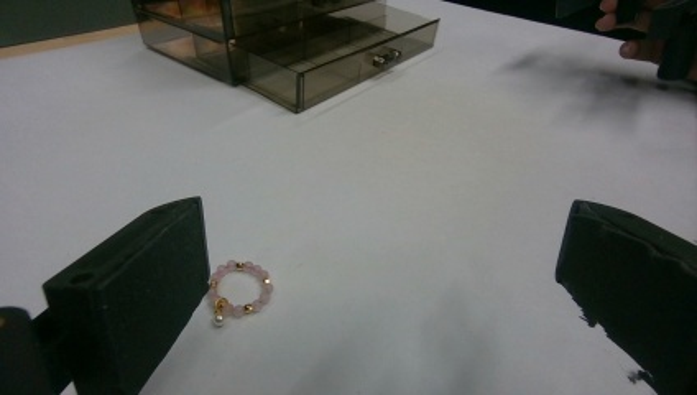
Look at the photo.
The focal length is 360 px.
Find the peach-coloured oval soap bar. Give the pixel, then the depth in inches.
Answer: no peach-coloured oval soap bar in this image
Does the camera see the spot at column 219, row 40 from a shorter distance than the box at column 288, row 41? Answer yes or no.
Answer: yes
